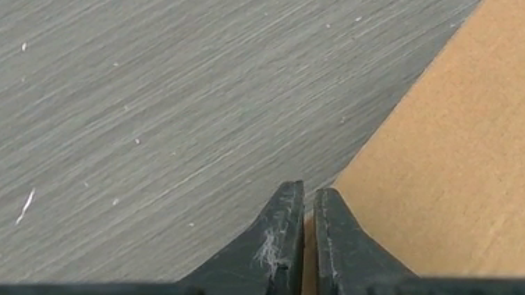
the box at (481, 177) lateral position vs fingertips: 2 inches to the right.
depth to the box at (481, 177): 6 inches.
